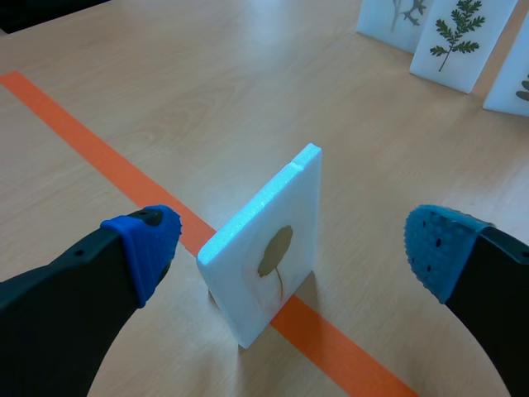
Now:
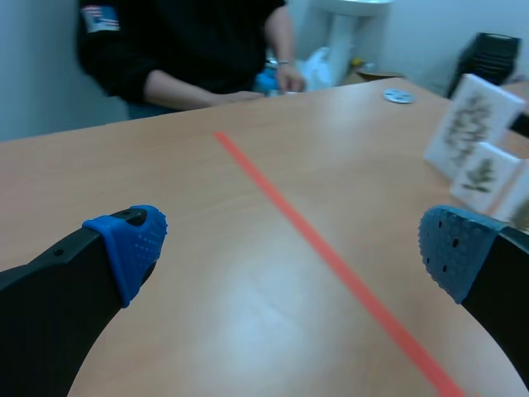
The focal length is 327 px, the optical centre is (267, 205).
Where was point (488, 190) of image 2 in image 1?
[474, 46]
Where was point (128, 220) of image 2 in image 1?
on the gripper
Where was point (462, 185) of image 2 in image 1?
[430, 51]
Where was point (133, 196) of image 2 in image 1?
out of view
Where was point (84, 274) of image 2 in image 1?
on the gripper
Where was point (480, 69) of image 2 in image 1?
out of view
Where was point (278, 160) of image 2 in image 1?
[116, 92]
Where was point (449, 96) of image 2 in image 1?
out of view
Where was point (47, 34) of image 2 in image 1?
out of view
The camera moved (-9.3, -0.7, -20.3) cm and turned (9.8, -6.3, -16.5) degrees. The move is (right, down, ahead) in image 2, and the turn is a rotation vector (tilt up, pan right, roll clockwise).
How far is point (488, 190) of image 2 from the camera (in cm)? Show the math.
Match in image 1: (474, 46)
Lens distortion: small
With the camera's turn undone = (474, 46) rotated by (-9.8, 6.3, 16.5) degrees = (546, 170)
Disparity in x = 546 - 488 = 58 px
Pixels from centre = 546 - 267 = 279 px
Depth = (focal length × move right - pixels from centre × move ahead) / disparity = (327 × (-9.3) - 279 × (-20.3)) / 58 = (-3041.1 - (-5663.7)) / 58 = 2622.6 / 58 = 45.2 cm
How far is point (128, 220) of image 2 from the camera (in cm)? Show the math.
Match in image 1: it moves with the camera, so can't triangulate
Depth ≈ 9.3 cm
